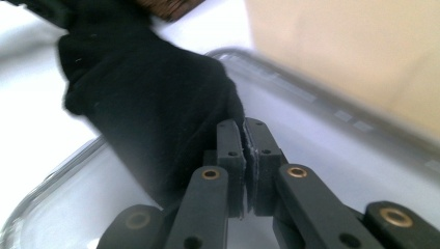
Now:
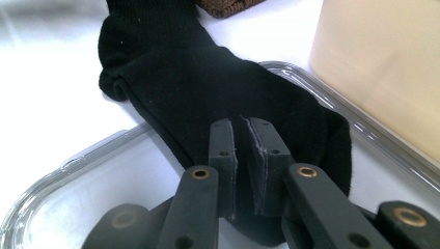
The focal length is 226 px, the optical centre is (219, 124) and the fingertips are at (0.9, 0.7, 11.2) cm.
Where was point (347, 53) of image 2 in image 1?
[271, 24]
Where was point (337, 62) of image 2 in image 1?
[269, 35]
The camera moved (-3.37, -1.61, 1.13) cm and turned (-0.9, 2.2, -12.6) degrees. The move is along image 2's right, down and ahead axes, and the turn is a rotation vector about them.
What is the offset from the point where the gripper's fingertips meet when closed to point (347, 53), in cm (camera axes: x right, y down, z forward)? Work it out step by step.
Match in image 1: (271, 24)
Lens distortion: small
Without the rotation = (271, 24) rotated by (0.9, -2.2, 12.6) degrees = (283, 34)
Disparity in x = 283 - 347 = -64 px
Pixels from centre = 283 - 219 = 64 px
Depth = (focal length · move right - pixels from centre · move ahead) / disparity = (226 · (-3.37) - 64 · 1.13) / (-64) = (-761.62 - 72.32) / (-64) = -833.94 / (-64) = 13.0 cm
Right of the camera = (x - centre x) · depth / focal length = (347 - 219) · 13.0 / 226 = 7.4 cm
Down from the camera = (y - centre y) · depth / focal length = (53 - 124) · 13.0 / 226 = -4.1 cm
From the fingertips = (right, down, depth) - fingertips = (7.4, -4.1, 13.0) - (0.9, 0.7, 11.2) = (6.5, -4.8, 1.8) cm
If I closed now, would that point be between the fingertips? no
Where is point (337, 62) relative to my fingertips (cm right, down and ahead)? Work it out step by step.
Match in image 1: (269, 35)
Lens distortion: small
Without the rotation = (269, 35) rotated by (0.9, -2.2, 12.6) degrees = (279, 44)
Disparity in x = 279 - 337 = -58 px
Pixels from centre = 279 - 219 = 60 px
Depth = (focal length · move right - pixels from centre · move ahead) / disparity = (226 · (-3.37) - 60 · 1.13) / (-58) = (-761.62 - 67.8) / (-58) = -829.42 / (-58) = 14.3 cm
Right of the camera = (x - centre x) · depth / focal length = (337 - 219) · 14.3 / 226 = 7.5 cm
Down from the camera = (y - centre y) · depth / focal length = (62 - 124) · 14.3 / 226 = -3.9 cm
From the fingertips = (right, down, depth) - fingertips = (7.5, -3.9, 14.3) - (0.9, 0.7, 11.2) = (6.6, -4.6, 3.1) cm
If I closed now, would that point be between the fingertips? no
